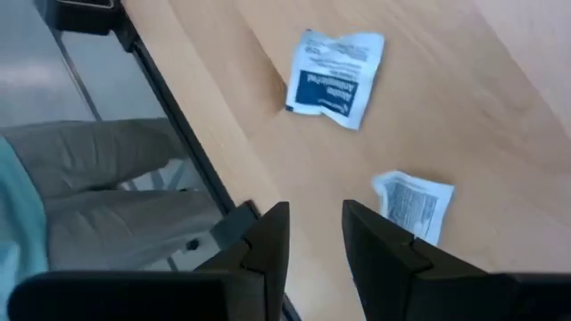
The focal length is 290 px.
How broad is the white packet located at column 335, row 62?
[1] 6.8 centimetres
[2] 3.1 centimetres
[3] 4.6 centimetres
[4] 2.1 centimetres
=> 3
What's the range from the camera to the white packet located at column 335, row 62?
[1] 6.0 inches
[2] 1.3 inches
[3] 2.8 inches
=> 1
